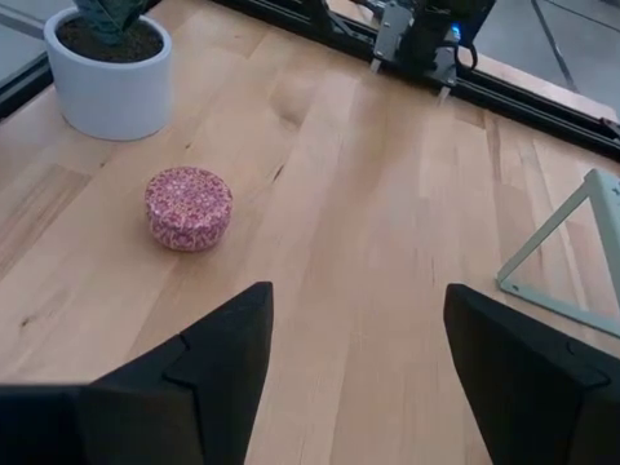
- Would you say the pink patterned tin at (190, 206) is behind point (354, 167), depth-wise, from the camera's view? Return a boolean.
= False
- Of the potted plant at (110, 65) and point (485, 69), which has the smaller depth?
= potted plant at (110, 65)
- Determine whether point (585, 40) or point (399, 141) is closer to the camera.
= point (399, 141)
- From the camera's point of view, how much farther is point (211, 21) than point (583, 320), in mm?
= 161
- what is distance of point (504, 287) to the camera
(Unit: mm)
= 389
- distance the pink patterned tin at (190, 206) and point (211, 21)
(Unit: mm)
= 359
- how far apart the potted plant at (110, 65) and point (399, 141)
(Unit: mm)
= 310
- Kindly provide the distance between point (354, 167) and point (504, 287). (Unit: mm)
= 189
